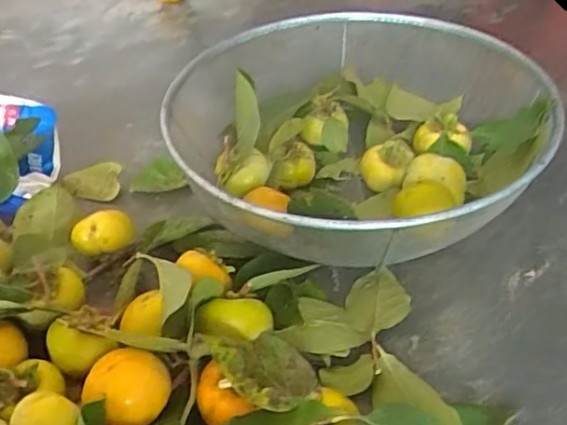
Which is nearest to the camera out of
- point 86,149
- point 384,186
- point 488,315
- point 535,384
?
point 535,384

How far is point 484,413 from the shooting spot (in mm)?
543

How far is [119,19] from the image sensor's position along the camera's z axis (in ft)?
4.218

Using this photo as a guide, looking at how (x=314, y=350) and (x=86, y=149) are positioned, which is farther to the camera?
(x=86, y=149)

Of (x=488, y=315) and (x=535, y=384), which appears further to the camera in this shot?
(x=488, y=315)

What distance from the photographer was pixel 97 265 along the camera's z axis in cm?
68.8

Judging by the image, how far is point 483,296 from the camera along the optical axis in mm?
643

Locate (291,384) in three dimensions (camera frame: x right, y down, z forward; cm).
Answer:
(0.7, 14.1, 51.8)

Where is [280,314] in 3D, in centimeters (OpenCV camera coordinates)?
(-0.3, 10.3, 63.6)

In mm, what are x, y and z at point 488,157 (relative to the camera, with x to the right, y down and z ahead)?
(253, -67, 769)

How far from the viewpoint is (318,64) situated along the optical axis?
0.935 meters

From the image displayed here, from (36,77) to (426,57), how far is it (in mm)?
672

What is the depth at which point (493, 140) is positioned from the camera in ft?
2.514

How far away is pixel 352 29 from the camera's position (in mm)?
913

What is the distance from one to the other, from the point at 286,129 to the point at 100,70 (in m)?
0.552

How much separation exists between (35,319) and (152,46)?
737mm

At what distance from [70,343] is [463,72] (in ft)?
2.045

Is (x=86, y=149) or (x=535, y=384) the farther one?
(x=86, y=149)

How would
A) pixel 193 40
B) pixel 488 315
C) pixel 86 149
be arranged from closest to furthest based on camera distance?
pixel 488 315 → pixel 86 149 → pixel 193 40

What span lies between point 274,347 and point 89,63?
829mm

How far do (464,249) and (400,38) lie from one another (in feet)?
1.205

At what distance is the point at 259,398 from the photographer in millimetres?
476

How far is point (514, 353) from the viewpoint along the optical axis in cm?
59.0
